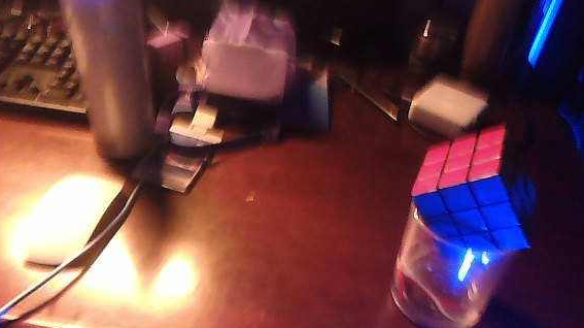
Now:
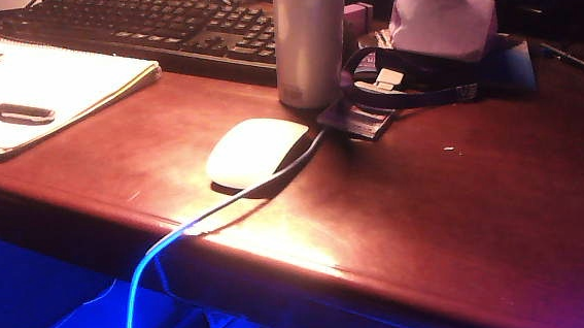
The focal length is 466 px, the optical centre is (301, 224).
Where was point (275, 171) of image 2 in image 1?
[88, 242]
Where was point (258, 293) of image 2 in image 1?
out of view
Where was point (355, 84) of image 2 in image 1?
[170, 129]
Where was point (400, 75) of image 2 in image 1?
[212, 117]
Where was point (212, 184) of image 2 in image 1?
[26, 261]
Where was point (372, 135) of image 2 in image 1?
[183, 190]
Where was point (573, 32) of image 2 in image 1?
[367, 59]
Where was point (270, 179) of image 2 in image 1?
[83, 252]
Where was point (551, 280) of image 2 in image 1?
[310, 323]
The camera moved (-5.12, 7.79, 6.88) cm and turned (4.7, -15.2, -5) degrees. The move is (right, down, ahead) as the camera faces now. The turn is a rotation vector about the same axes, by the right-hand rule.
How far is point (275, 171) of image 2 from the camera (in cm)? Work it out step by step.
Same point in image 1: (88, 242)
Lens distortion: small
With the camera's turn undone = (88, 242) rotated by (-4.7, 15.2, 5) degrees = (221, 266)
Parallax in y = 266 - 171 = 95 px
Pixels from centre = 266 - 224 = 42 px
Depth = (focal length × move down - pixels from centre × move ahead) / parallax = (466 × 7.79 - 42 × 6.88) / 95 = (3630.14 - 288.96) / 95 = 3341.18 / 95 = 35.2 cm
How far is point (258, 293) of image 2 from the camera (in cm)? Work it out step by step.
Same point in image 1: out of view, so can't triangulate
Estimated depth ≈ 30.0 cm
